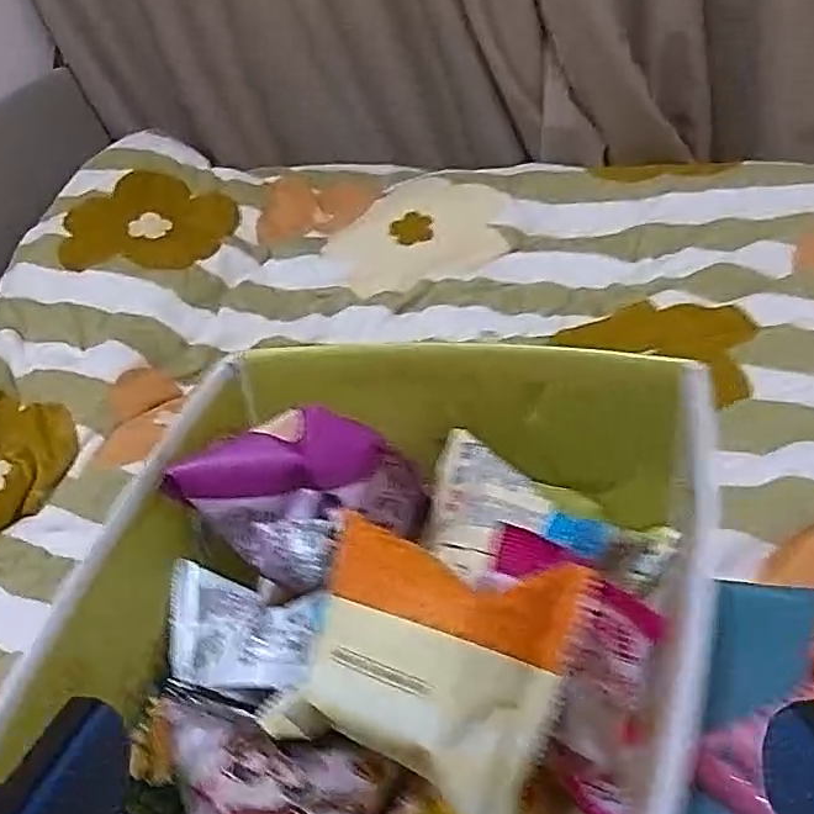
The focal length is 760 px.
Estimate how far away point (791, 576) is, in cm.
56.5
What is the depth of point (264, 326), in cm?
97.9
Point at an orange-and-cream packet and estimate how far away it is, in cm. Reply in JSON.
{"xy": [434, 672], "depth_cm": 24.2}
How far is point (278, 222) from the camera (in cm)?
114.2
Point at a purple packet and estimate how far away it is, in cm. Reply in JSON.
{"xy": [304, 466], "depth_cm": 31.7}
